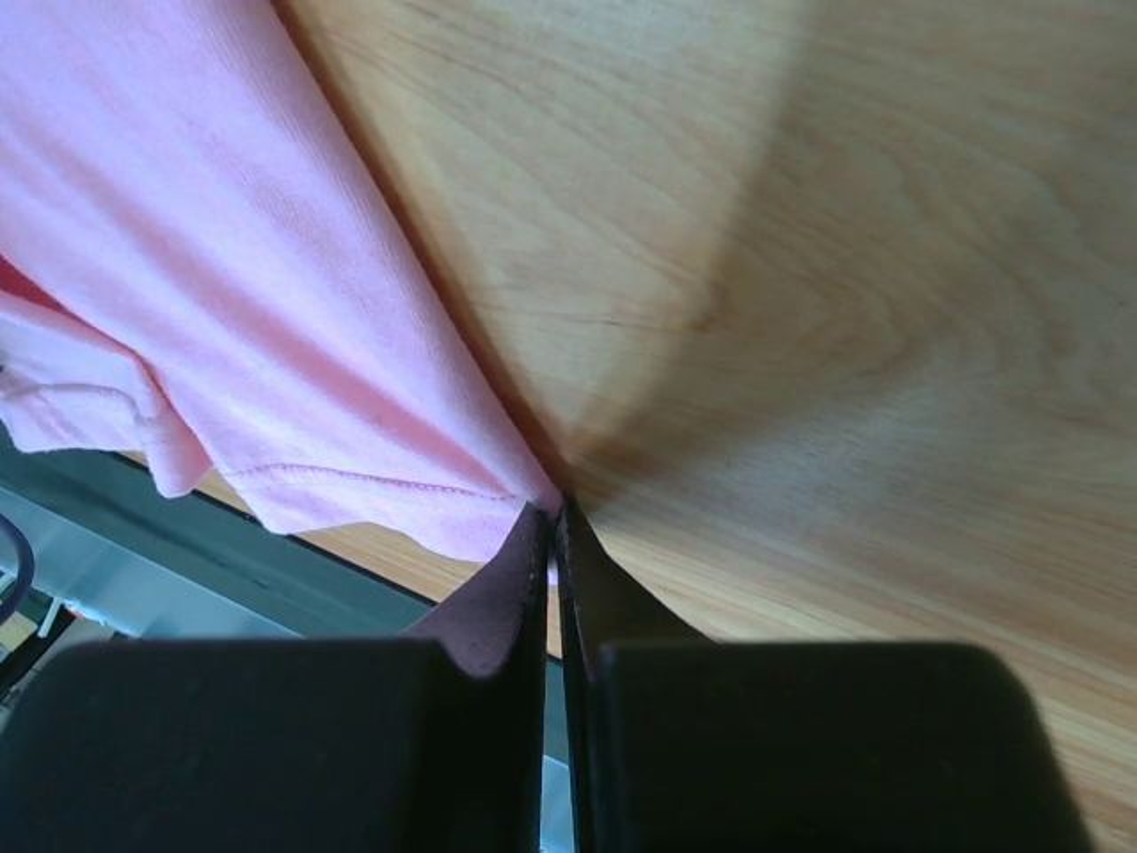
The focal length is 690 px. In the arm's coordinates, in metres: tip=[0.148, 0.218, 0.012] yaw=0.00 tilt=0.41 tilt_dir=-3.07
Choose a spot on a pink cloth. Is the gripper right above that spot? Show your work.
Pink cloth: at (219, 301)
Where the gripper would land: (557, 514)
Offset right in the picture ≈ -0.060 m
Offset up in the picture ≈ 0.048 m
Picture right, in the arm's axes = (cos(yaw), sin(yaw)) = (cos(0.00), sin(0.00)) = (1.000, 0.000)
Picture up, in the arm's axes = (-sin(yaw), cos(yaw)) = (0.000, 1.000)
Move = offset right × picture right + offset up × picture up = -0.060 × (1.000, 0.000) + 0.048 × (0.000, 1.000) = (-0.060, 0.048) m
Target = tip + move = (0.148, 0.218) + (-0.060, 0.048) = (0.088, 0.266) m
Length of the move = √((-0.060)² + 0.048²) = 0.077 m
Lined up (within 0.02 m)? 0.077 ≥ 0.02, so no
